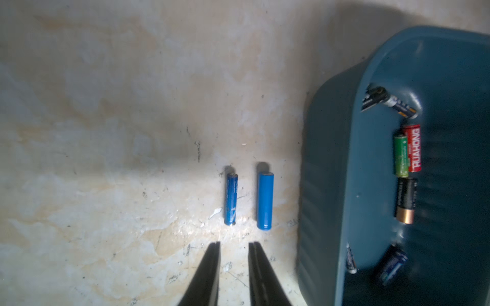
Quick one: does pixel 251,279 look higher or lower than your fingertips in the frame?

lower

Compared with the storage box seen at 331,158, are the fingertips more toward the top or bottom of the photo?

bottom

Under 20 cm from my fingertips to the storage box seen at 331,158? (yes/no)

yes

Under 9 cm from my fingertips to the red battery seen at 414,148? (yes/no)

no

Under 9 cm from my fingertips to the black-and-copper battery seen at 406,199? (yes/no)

no

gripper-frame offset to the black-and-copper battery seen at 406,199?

right: 18.1 cm / down: 3.8 cm / forward: 8.2 cm

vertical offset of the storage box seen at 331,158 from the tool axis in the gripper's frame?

up: 3.1 cm

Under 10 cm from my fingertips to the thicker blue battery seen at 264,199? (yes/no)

yes

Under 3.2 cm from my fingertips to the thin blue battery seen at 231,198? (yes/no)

no

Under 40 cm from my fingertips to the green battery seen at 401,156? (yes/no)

yes

